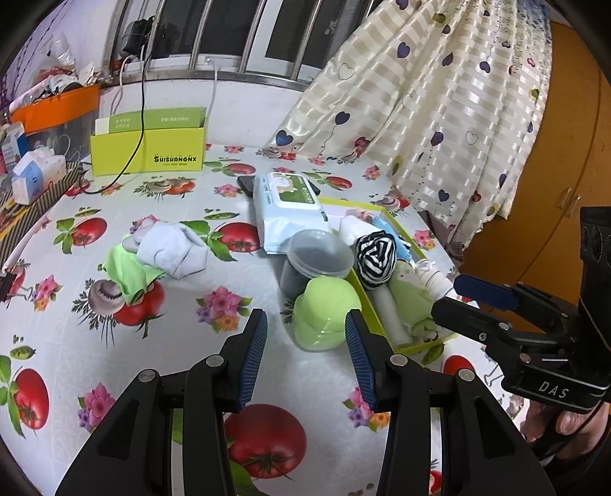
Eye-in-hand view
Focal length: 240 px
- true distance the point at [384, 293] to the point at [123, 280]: 282 mm
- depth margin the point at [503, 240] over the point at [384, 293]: 482 mm
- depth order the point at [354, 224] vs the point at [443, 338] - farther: the point at [354, 224]
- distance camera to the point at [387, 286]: 267 mm
